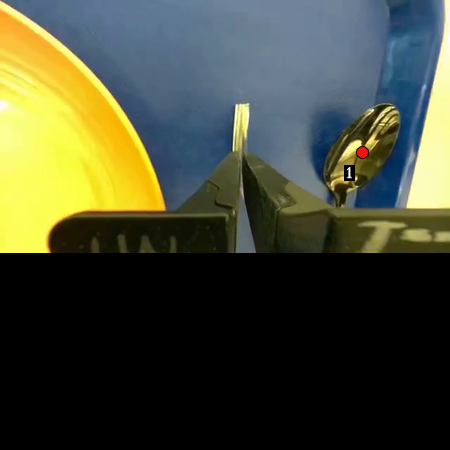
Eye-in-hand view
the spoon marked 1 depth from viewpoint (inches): 5
